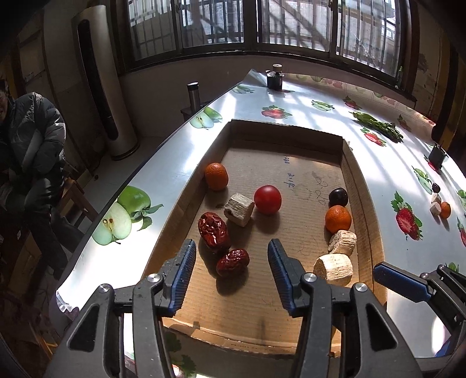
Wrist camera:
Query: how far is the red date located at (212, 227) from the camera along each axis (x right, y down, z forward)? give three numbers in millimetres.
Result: (-18, 29, 163)
